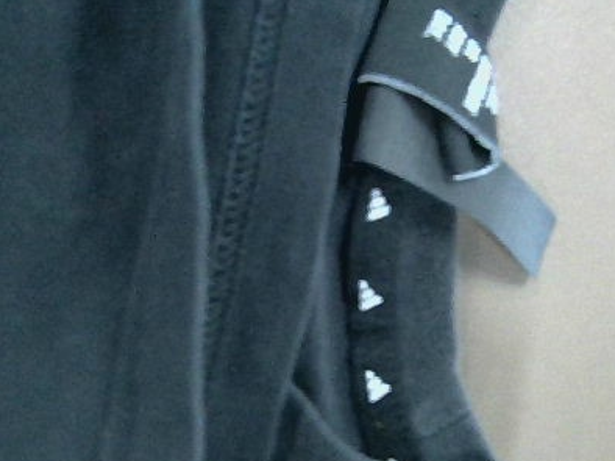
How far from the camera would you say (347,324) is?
0.494ft

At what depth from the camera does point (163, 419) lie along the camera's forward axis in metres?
0.133

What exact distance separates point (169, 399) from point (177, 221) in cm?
3.3

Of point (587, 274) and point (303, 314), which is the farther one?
point (587, 274)

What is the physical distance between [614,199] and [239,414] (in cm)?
10.1

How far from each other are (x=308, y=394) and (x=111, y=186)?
0.178 feet

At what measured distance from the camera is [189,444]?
13.4 centimetres

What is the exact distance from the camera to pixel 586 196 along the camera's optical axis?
16.7 cm

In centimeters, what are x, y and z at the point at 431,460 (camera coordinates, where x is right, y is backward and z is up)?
(2.6, -14.9, -4.9)

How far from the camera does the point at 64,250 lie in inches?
5.14

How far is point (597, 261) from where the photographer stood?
6.62 inches

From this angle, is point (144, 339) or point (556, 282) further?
point (556, 282)

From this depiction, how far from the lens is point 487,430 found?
162 mm

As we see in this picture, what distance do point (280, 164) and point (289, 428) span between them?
5.1 centimetres

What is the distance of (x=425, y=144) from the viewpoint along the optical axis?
14.2 cm

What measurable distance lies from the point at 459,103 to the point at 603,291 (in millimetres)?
64

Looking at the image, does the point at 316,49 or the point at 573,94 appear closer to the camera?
the point at 316,49

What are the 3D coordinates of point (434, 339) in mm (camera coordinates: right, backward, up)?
(27, -151, -23)

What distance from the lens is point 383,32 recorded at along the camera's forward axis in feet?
0.475

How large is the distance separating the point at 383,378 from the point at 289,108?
0.058 m

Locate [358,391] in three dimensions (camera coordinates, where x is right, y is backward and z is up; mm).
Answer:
(11, -150, -34)
